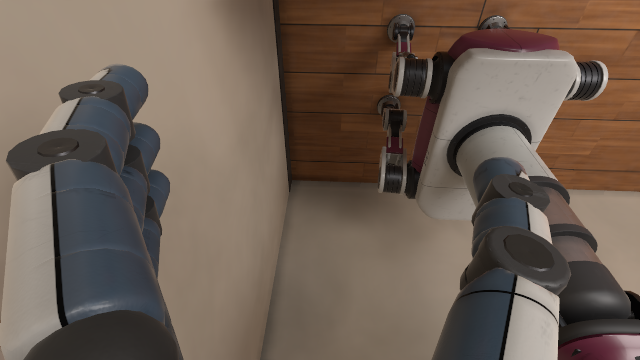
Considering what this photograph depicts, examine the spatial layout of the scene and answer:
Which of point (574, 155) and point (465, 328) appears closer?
point (465, 328)

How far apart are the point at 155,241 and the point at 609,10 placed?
1.539 m

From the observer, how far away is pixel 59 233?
0.163 ft

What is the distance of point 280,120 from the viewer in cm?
126.4

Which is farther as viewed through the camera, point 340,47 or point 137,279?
point 340,47

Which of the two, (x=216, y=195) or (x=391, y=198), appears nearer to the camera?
(x=216, y=195)

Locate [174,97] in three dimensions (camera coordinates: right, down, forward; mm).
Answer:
(-190, -108, 417)

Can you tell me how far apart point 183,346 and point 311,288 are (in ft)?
2.539

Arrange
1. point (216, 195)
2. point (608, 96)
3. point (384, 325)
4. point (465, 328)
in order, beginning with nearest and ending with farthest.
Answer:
point (465, 328) < point (216, 195) < point (384, 325) < point (608, 96)

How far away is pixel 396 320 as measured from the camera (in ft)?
3.655

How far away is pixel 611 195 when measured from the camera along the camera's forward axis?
1582 millimetres

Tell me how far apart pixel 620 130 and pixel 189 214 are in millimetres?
1767

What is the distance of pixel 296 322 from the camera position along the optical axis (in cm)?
110.8

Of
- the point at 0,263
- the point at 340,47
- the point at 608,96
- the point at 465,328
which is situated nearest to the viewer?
the point at 465,328

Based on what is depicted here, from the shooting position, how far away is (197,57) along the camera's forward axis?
1.584ft

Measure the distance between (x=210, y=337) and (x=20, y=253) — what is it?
61.4 centimetres

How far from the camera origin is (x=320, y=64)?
125.1cm

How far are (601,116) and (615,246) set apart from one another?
1.813 feet

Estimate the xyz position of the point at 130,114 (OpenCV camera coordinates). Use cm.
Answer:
(-6.1, -2.1, 10.3)

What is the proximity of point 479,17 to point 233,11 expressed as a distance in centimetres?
89.8

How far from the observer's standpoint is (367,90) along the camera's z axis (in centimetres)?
131.4

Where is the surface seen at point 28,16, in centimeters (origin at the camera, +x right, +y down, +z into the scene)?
(-19.7, -11.1, 21.6)

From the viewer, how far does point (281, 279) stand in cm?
123.3
